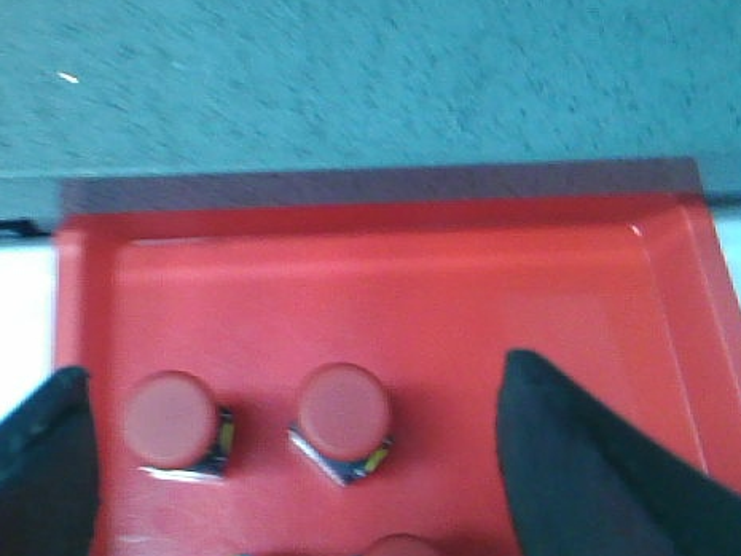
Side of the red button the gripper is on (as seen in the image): right
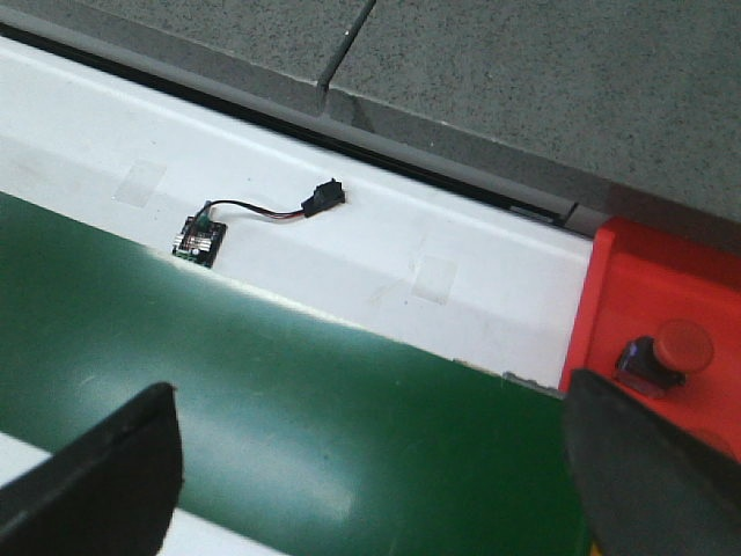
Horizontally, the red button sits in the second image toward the right.
